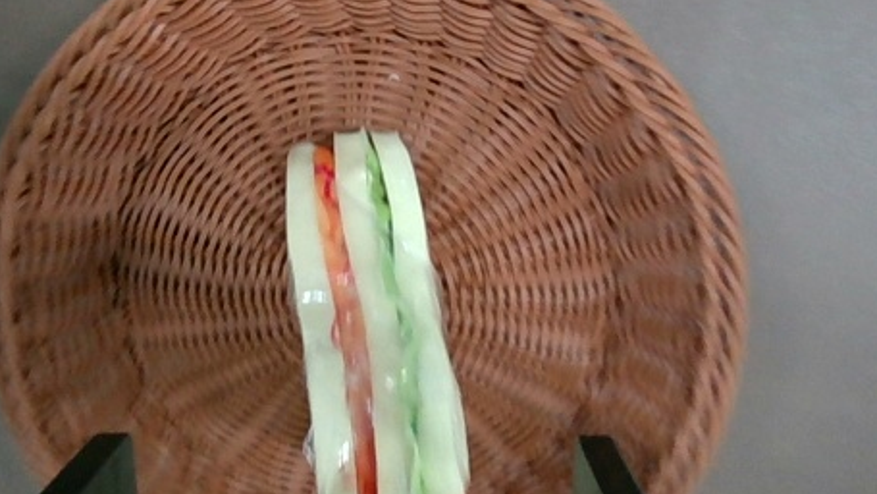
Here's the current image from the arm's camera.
If this photo were flipped top-to-bottom, on which side of centre would the basket at (143, 236) be: left or right?
(A) right
(B) left
=> (B) left
Because of the basket at (143, 236), which side of the frame is the safe lane, right or left?
(A) left
(B) right
=> (B) right
